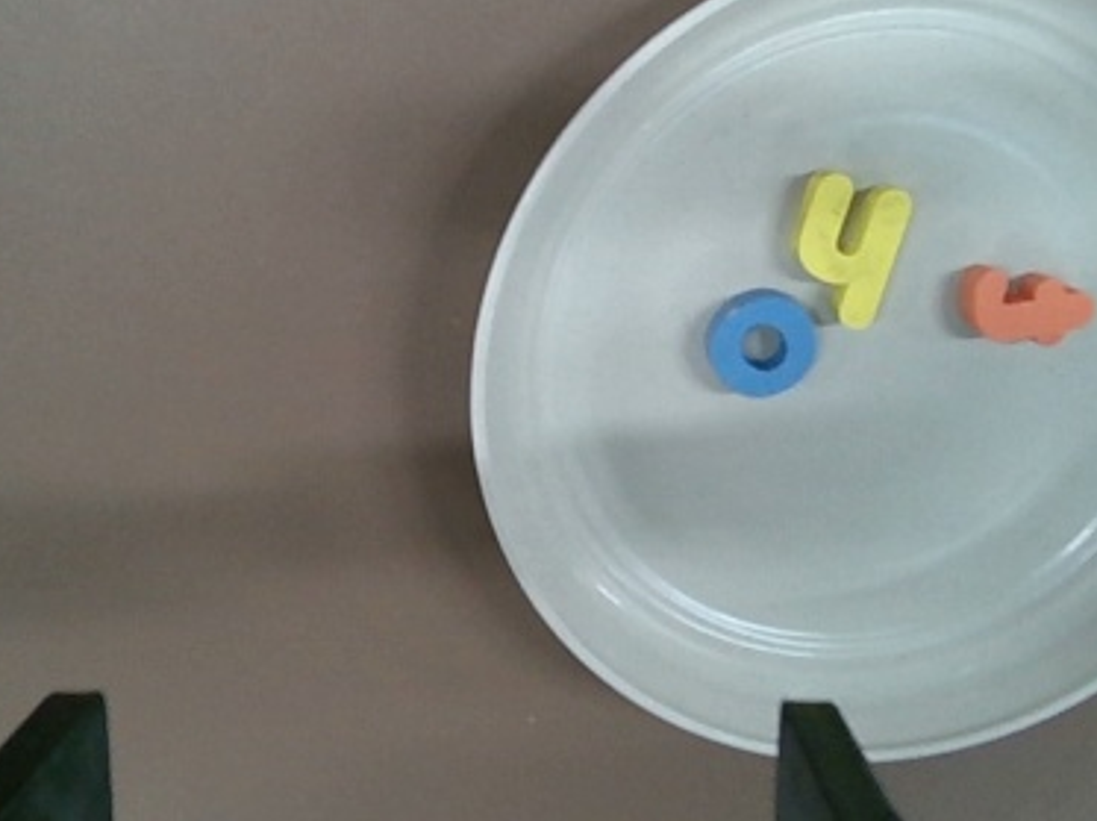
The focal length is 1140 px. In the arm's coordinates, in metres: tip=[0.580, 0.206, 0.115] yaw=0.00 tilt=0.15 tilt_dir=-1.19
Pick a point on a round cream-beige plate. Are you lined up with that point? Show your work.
Round cream-beige plate: at (495, 372)
Going straight down, the gripper lands at: (450, 429)
Offset right in the image: about 0.011 m
Offset up in the image: about 0.022 m
Image right, in the arm's axes = (cos(yaw), sin(yaw)) = (cos(0.00), sin(0.00)) = (1.000, 0.000)
Image up, in the arm's axes = (-sin(yaw), cos(yaw)) = (0.000, 1.000)
Move = offset right * image right + offset up * image up = 0.011 * (1.000, 0.000) + 0.022 * (0.000, 1.000) = (0.011, 0.022) m
Target = tip + move = (0.580, 0.206) + (0.011, 0.022) = (0.591, 0.228) m
Length of the move = sqrt(0.011^2 + 0.022^2) = 0.025 m
Lined up (within 0.02 m)? 0.025 >= 0.02, so no
